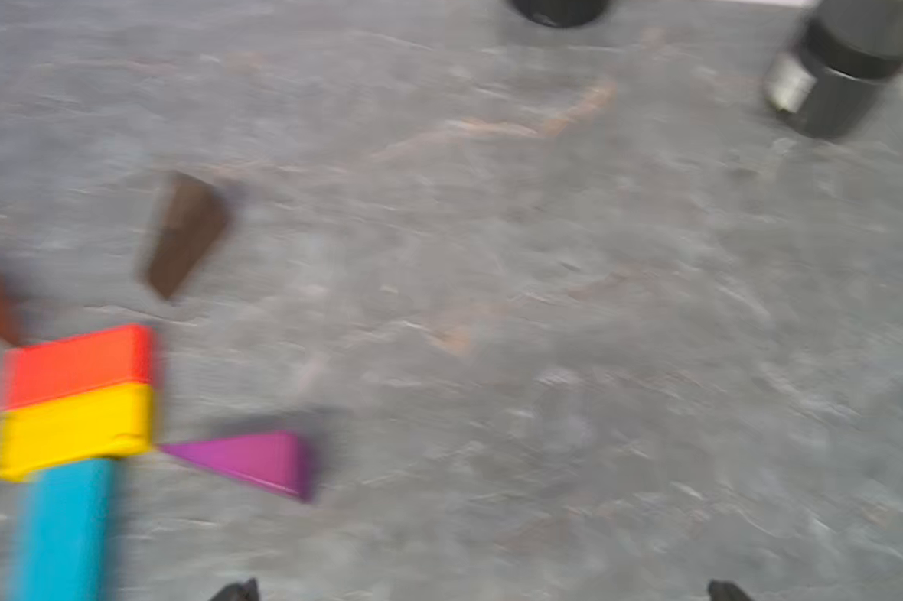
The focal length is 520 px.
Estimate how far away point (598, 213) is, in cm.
32.1
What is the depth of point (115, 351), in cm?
25.4
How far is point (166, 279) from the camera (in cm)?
27.7
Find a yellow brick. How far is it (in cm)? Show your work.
Position in the image: (84, 426)
Edges: (62, 398), (77, 460)
Span in the image = √((77 − 62)² + (460 − 398)²) = 64 px
Real span ≈ 3.0 cm
Distance = focal length × real span / span in the image = 520 × 3.0 / 64 = 24.4 cm
